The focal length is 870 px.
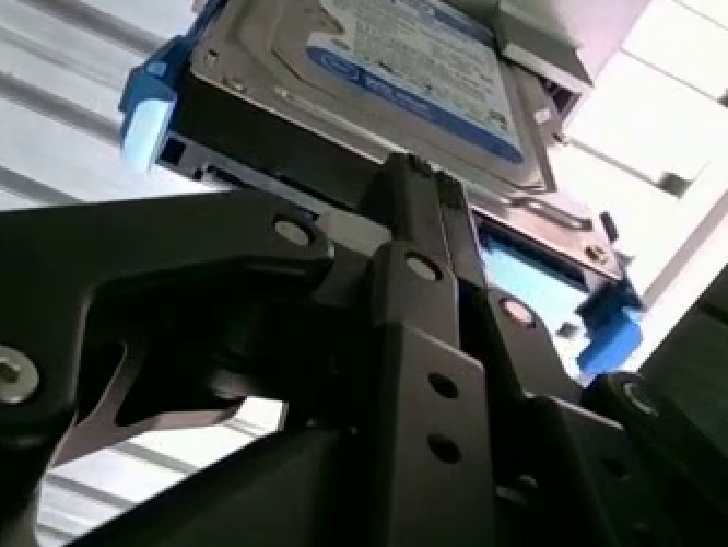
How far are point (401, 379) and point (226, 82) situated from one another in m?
0.095

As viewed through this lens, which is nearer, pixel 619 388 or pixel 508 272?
pixel 619 388

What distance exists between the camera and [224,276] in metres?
0.103

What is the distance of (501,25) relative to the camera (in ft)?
0.945

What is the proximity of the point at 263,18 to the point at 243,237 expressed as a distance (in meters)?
0.107

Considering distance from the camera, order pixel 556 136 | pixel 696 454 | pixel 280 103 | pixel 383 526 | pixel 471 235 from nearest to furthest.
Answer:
pixel 383 526 → pixel 696 454 → pixel 471 235 → pixel 280 103 → pixel 556 136

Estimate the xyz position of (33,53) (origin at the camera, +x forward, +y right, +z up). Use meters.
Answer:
(0.322, -0.125, 0.083)

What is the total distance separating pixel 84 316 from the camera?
84mm

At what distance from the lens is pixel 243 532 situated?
74 mm

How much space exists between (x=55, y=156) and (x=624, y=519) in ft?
1.013

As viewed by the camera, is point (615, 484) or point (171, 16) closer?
point (615, 484)

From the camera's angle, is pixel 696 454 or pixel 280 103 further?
pixel 280 103

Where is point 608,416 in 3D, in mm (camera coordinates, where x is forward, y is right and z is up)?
(116, 33, -19)

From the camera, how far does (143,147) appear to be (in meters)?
0.163

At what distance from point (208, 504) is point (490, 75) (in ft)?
0.653

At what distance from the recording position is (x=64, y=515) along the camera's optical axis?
0.459 metres

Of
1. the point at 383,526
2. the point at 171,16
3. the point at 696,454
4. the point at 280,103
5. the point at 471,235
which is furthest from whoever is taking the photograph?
the point at 171,16

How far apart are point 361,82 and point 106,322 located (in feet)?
0.389

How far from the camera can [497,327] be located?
12.4 centimetres

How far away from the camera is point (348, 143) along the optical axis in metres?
0.173

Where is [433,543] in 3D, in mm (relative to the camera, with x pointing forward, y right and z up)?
(73, 6, -23)

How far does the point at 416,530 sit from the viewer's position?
0.240ft
